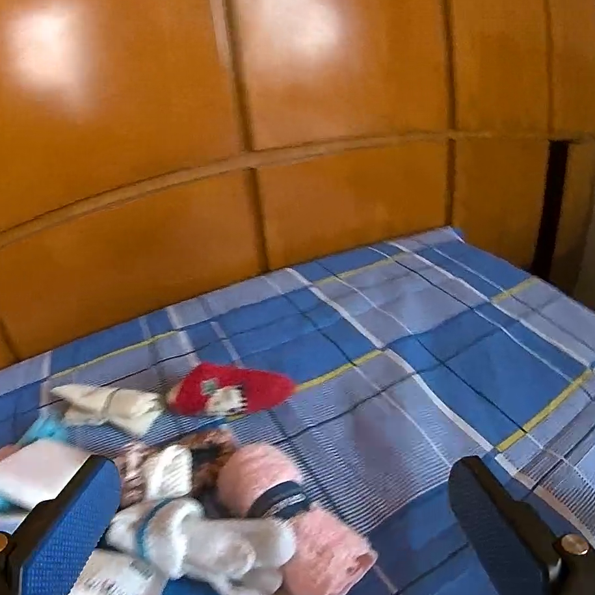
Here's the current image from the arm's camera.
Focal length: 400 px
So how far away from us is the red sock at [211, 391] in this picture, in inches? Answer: 13.1 in.
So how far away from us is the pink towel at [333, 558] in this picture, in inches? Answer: 7.6 in.
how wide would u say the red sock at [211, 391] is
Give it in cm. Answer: 4.2 cm.
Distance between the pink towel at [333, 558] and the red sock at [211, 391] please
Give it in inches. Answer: 7.2 in.
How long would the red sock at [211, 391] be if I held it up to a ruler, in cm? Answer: 10.5 cm.
